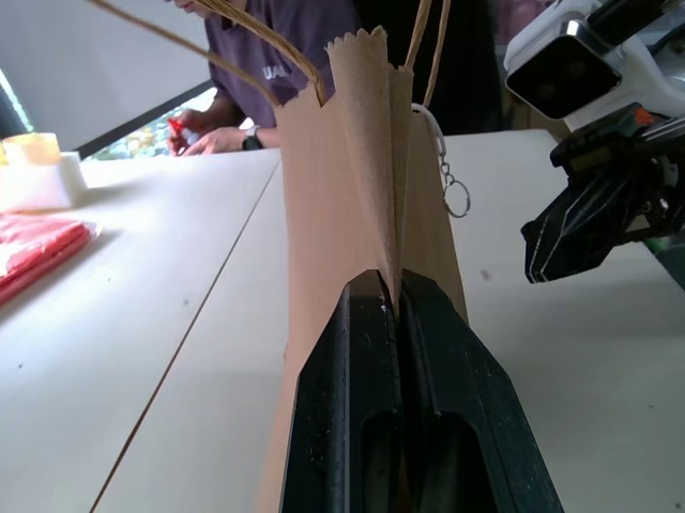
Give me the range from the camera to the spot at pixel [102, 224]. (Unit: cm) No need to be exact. 52 centimeters, roughly.
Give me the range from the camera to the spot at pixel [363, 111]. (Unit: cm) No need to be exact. 8 centimeters, roughly.
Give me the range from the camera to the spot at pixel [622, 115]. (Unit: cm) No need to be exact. 18 centimeters, roughly.
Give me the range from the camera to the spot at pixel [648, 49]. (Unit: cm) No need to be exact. 21 centimeters, roughly.
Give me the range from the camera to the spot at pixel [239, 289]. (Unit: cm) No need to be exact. 38 centimeters, roughly.
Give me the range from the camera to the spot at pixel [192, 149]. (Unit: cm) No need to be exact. 90 centimeters, roughly.
